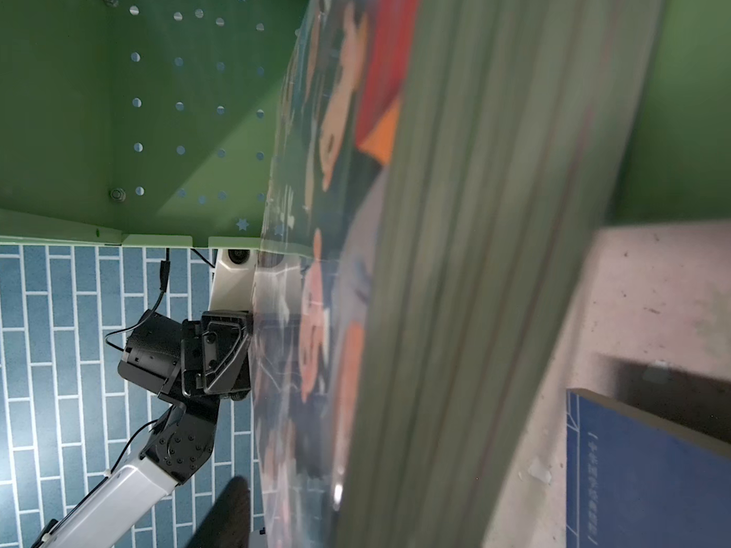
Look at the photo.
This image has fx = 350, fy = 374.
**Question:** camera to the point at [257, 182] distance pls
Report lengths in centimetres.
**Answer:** The camera is 28.2 cm from the point at [257, 182].

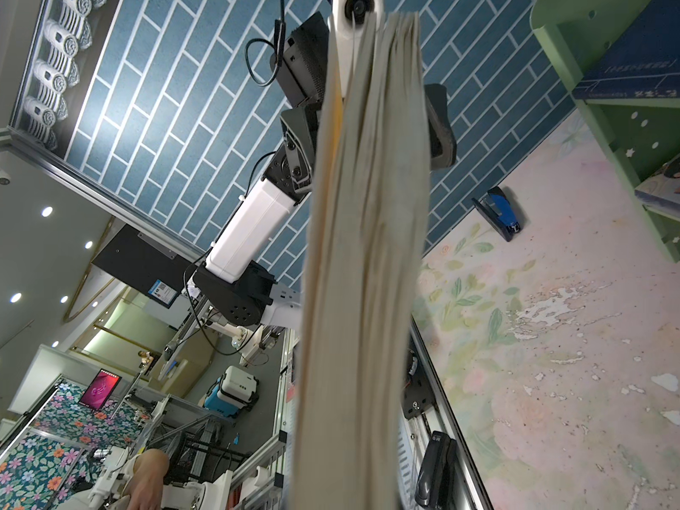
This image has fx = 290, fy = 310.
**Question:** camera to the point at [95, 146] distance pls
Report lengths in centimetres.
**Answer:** The camera is 65.5 cm from the point at [95, 146].

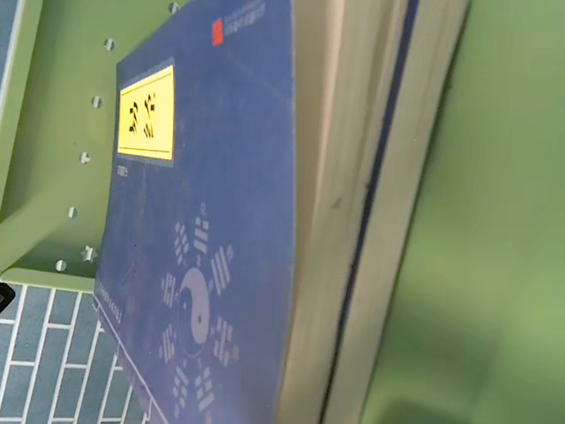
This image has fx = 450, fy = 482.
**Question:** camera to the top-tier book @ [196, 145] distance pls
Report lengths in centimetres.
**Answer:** The camera is 13.3 cm from the top-tier book @ [196, 145].

